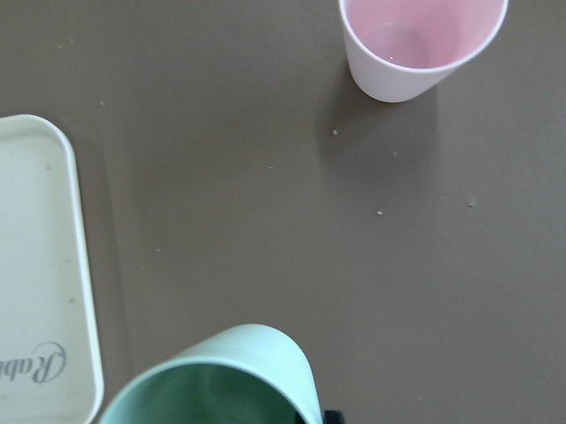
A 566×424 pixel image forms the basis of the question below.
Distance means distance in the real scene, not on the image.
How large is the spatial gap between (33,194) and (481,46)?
11.57 inches

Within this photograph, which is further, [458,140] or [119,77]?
[119,77]

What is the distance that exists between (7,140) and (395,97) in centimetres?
27.1

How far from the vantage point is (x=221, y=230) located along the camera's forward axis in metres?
0.278

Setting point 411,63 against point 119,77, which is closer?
point 411,63

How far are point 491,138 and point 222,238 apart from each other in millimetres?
188

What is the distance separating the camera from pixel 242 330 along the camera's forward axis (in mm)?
258

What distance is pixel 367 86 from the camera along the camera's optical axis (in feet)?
0.822

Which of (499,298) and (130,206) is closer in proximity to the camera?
(499,298)

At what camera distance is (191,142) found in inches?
11.09

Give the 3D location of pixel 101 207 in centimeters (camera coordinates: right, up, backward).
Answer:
(-12.8, 0.2, -28.6)

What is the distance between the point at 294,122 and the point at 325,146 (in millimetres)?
27

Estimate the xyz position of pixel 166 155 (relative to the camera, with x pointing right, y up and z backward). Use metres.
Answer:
(-0.081, 0.038, -0.283)

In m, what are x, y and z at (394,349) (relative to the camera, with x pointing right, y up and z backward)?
(0.072, -0.090, -0.264)

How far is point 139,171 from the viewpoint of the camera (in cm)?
28.4

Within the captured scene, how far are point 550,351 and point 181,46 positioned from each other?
31.4cm

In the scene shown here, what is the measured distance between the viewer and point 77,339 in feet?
0.927

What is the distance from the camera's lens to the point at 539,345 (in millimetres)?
256

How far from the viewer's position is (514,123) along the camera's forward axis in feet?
0.862

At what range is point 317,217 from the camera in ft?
0.893

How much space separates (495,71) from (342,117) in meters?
0.102
